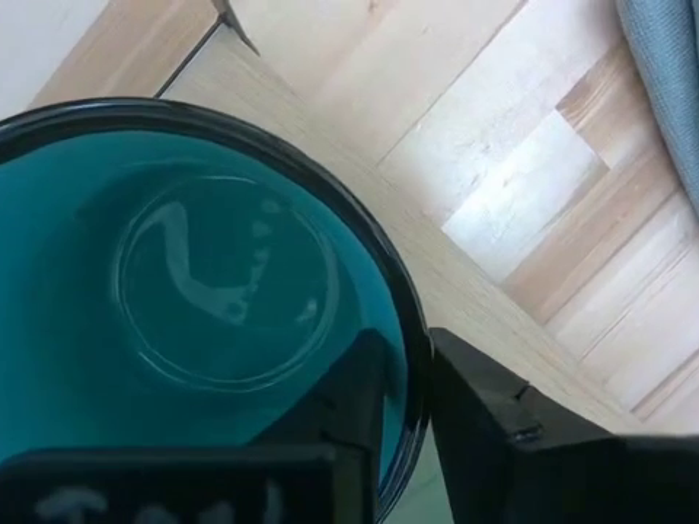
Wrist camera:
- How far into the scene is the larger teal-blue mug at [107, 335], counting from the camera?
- The depth is 15.0 centimetres.
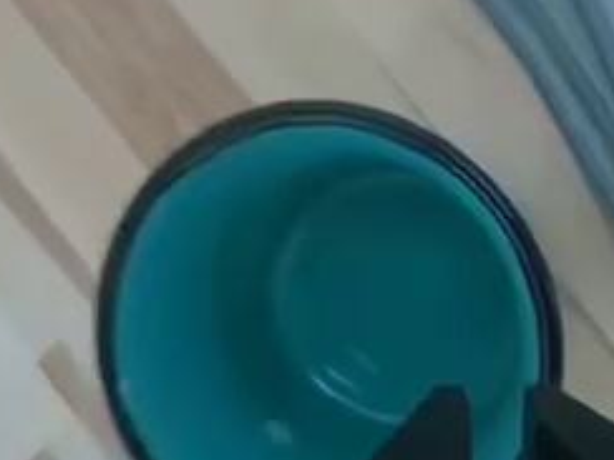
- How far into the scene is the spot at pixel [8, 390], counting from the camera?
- The depth is 33.8 centimetres.
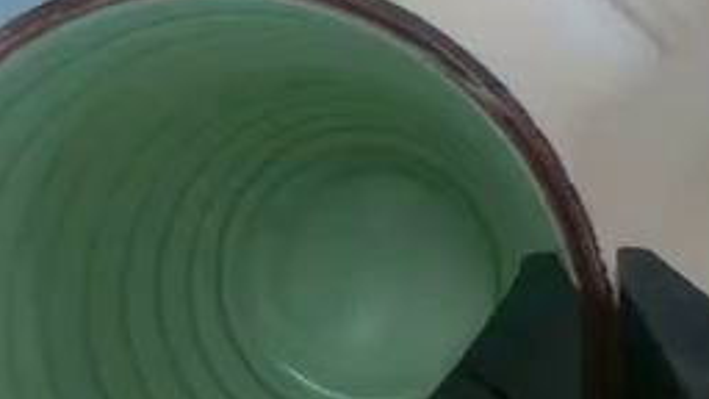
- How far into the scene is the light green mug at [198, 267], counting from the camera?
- The depth is 14.5 centimetres.
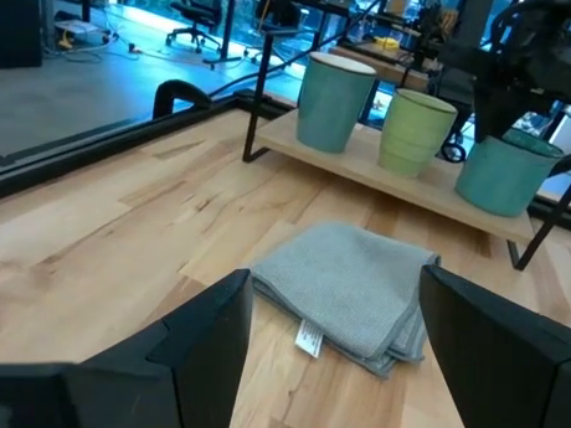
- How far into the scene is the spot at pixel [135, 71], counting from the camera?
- The depth is 368.3 centimetres.
